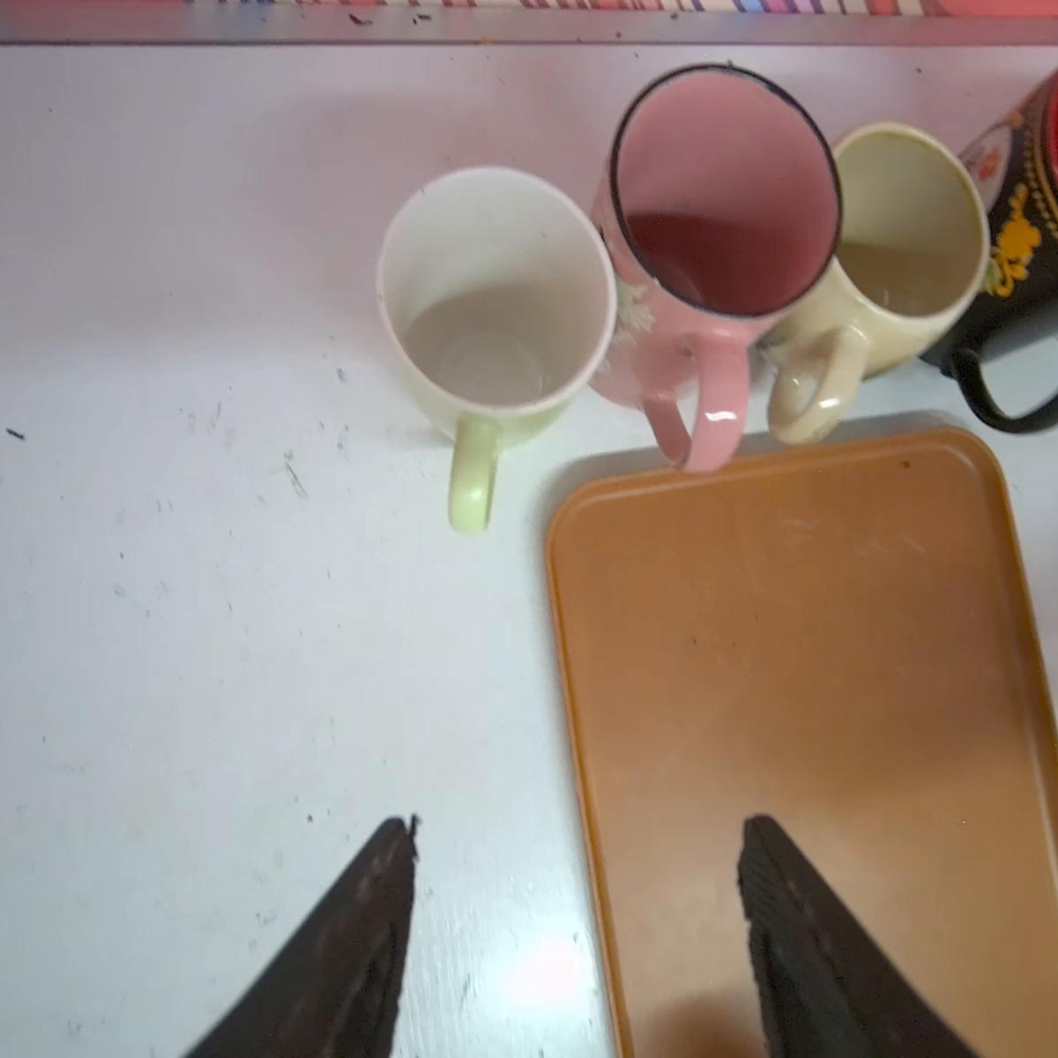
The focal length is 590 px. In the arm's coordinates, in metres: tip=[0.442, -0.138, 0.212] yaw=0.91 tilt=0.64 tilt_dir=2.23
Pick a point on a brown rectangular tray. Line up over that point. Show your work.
Brown rectangular tray: pixel (798, 629)
Where the gripper would land: (495, 698)
Gap right in the image ≈ 0.160 m
Gap up in the image ≈ 0.031 m
Image right, in the arm's axes = (cos(yaw), sin(yaw)) = (cos(0.91), sin(0.91)) = (0.614, 0.790)
Image up, in the arm's axes = (-sin(yaw), cos(yaw)) = (-0.790, 0.614)
Move = gap right * image right + gap up * image up = 0.160 * (0.614, 0.790) + 0.031 * (-0.790, 0.614) = (0.074, 0.145) m
Target = tip + move = (0.442, -0.138) + (0.074, 0.145) = (0.516, 0.007) m
Distance to move = sqrt(0.074^2 + 0.145^2) = 0.163 m
Lined up before moving (within 0.02 m)? 0.163 >= 0.02, so no
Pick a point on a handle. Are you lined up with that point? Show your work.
Handle: pixel (480, 431)
Where the gripper would land: (495, 698)
Gap right in the image ≈ -0.012 m
Gap up in the image ≈ 0.097 m
Image right, in the arm's axes = (cos(yaw), sin(yaw)) = (cos(0.91), sin(0.91)) = (0.614, 0.790)
Image up, in the arm's axes = (-sin(yaw), cos(yaw)) = (-0.790, 0.614)
Move = gap right * image right + gap up * image up = -0.012 * (0.614, 0.790) + 0.097 * (-0.790, 0.614) = (-0.084, 0.050) m
Target = tip + move = (0.442, -0.138) + (-0.084, 0.050) = (0.358, -0.088) m
Distance to move = sqrt((-0.084)^2 + 0.050^2) = 0.098 m
Lined up (within 0.02 m)? 0.098 >= 0.02, so no
